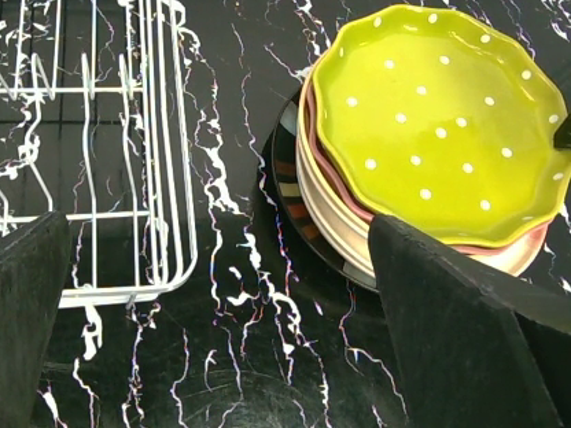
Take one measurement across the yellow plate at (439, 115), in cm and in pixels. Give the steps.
Real size ≈ 19.3 cm
Opposite edges: (316, 67), (568, 178)
Size in pixels = sqrt((568 - 316)^2 + (178 - 67)^2) = 275 px
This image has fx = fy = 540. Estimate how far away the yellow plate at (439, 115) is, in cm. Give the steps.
Depth = focal length * real size / size in pixels = 540 * 19.3 / 275 = 37.9 cm
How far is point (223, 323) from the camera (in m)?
0.390
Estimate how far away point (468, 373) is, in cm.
9.0
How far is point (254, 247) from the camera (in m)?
0.422
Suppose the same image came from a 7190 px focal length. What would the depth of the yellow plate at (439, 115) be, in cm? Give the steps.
Depth = focal length * real size / size in pixels = 7190 * 19.3 / 275 = 504.6 cm
